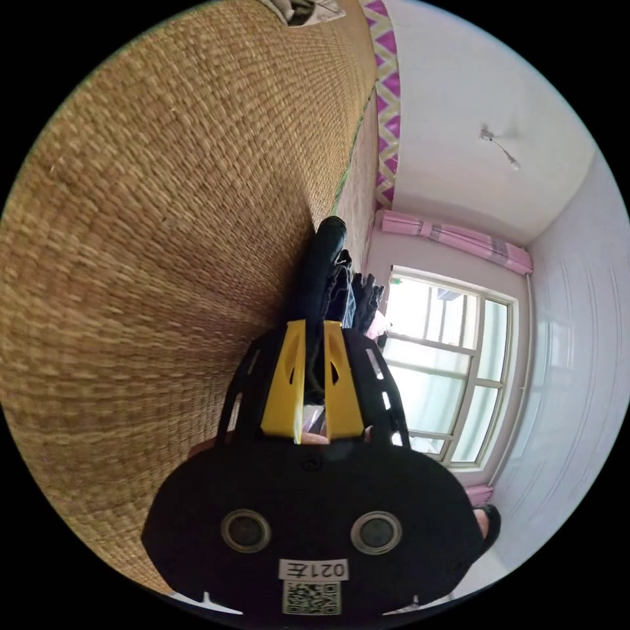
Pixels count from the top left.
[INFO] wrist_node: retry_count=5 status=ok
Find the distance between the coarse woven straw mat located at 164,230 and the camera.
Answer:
2.3 in
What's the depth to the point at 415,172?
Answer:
52.8 in
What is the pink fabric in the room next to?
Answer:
The pink fabric is next to the window.
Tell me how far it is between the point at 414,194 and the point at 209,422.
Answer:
94.1 in
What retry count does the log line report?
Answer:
The log line reports a retry count of 5.
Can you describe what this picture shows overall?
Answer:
This is a round fisheye view of a room, turned on its side, with a large tan woven mat filling the left part. A black gripper with yellow jaws reaches up from the bottom, with dark cloth-like items near its tip. On the right are pale walls and a bright window with pink fabric beside it.
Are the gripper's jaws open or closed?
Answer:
Slightly open, around something dark
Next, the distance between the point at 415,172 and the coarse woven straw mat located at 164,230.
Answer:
86.2 in
